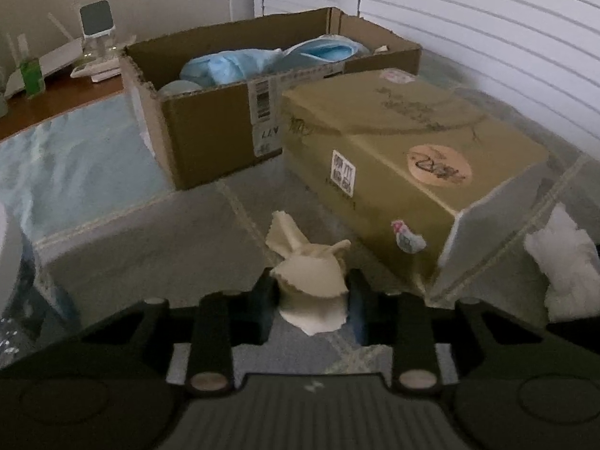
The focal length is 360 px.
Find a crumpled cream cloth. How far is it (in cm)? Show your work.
Position in the image: (310, 276)
Endpoints: (270, 272), (345, 275)
Size in pixels = √((345 - 270)² + (275 - 272)²) = 75 px
Actual size ≈ 2.7 cm
Distance from the camera = focal length × actual size / size in pixels = 360 × 2.7 / 75 = 13.0 cm
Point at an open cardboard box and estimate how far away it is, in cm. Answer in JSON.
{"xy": [218, 139], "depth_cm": 21.6}
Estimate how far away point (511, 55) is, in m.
0.329
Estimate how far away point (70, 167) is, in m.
0.244
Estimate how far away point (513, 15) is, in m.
0.305
